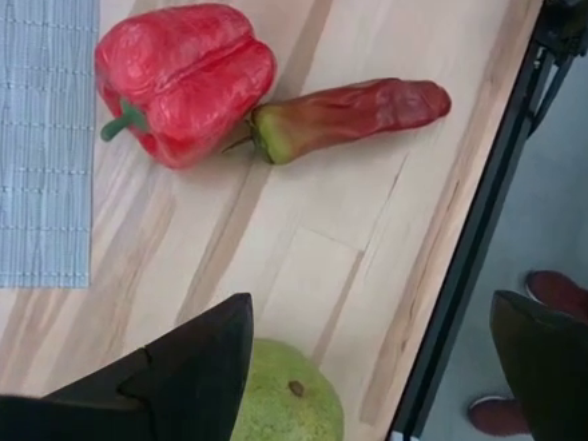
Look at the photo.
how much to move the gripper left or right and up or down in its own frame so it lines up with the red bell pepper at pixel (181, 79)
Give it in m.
Move 0.080 meters left and 0.056 meters up.
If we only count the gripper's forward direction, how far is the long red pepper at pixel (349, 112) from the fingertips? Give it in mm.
151 millimeters along the approach axis.
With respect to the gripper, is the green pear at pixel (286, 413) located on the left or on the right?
Left, judging by the image.
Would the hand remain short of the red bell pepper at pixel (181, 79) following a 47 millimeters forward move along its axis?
yes
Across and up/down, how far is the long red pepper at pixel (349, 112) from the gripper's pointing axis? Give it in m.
Shift 0.002 meters left and 0.038 meters up.
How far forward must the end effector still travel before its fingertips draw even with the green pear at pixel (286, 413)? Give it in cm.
Roughly 5.8 centimeters ahead of the tips.
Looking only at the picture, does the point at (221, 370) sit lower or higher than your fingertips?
The point at (221, 370) is lower in the picture.
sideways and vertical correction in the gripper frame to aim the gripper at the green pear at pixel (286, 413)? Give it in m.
It's 0.031 meters left and 0.085 meters down in the gripper's frame.
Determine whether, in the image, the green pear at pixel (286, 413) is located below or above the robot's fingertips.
The green pear at pixel (286, 413) appears below the robot's fingertips in the image.
